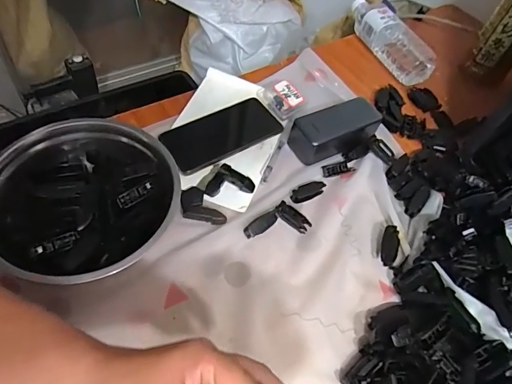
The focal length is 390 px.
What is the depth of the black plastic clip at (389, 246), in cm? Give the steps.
Edges: (394, 225), (385, 267)
True size ≈ 5.4 cm
Size in the image = √((394 − 385)² + (267 − 225)²) = 43 px
Depth = focal length × true size / size in the image = 390 × 5.4 / 43 = 49.0 cm
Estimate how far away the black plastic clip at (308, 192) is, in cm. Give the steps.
Edges: (290, 199), (326, 184)
True size ≈ 5.2 cm
Size in the image = √((326 − 290)² + (199 − 184)²) = 39 px
Depth = focal length × true size / size in the image = 390 × 5.2 / 39 = 52.0 cm
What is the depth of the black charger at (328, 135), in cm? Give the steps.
Edges: (290, 148), (380, 116)
True size ≈ 14.1 cm
Size in the image = √((380 − 290)² + (148 − 116)²) = 96 px
Depth = focal length × true size / size in the image = 390 × 14.1 / 96 = 57.3 cm
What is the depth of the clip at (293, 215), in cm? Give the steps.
Edges: (277, 205), (309, 229)
True size ≈ 5.1 cm
Size in the image = √((309 − 277)² + (229 − 205)²) = 40 px
Depth = focal length × true size / size in the image = 390 × 5.1 / 40 = 49.7 cm
